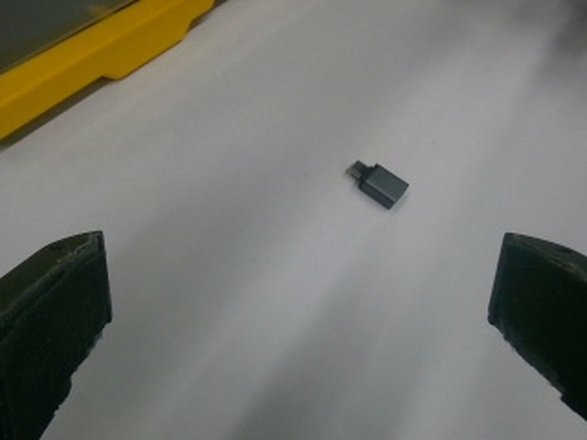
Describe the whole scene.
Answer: Two black gripper fingers reach in from the left and right edges over a plain, light grey surface. A small dark adapter with a metal plug lies between and beyond them. Part of a yellow-edged object is visible in the top left corner.
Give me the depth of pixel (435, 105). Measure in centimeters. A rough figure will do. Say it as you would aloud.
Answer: twenty-four centimetres
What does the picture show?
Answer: A small dark USB adapter lies on a pale surface between two black gripper fingers.
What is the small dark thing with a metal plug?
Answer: It looks like a small USB adapter.
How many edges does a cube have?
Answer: Twelve edges.
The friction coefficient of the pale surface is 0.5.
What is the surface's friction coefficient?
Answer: The pale surface's friction coefficient is 0.5.
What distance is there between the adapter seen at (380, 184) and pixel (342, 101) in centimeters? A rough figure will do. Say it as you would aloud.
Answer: seven centimetres
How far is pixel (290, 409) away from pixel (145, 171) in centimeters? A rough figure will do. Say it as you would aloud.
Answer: twelve centimetres
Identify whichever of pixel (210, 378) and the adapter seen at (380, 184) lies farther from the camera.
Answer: the adapter seen at (380, 184)
